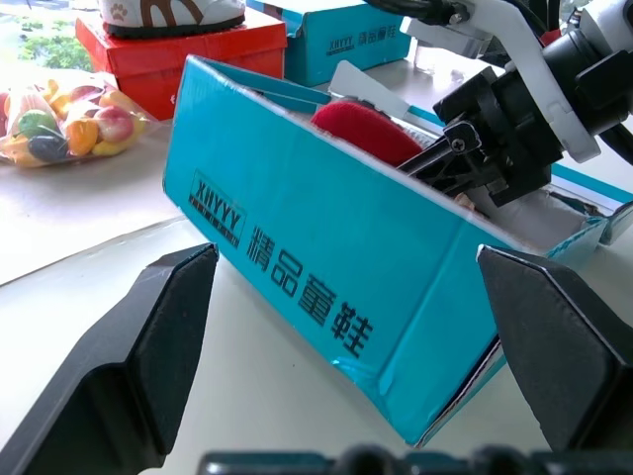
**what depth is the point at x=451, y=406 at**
13.4 centimeters.

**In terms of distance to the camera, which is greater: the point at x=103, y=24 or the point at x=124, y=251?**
The point at x=103, y=24.

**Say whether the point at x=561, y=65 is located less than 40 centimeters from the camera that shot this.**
Yes.

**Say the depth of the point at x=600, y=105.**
15.1 centimeters.

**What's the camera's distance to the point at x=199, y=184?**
21.4 centimeters.

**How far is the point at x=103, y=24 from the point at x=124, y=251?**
28.4 centimeters.

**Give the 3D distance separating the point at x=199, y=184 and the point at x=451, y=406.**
16.3 centimeters.

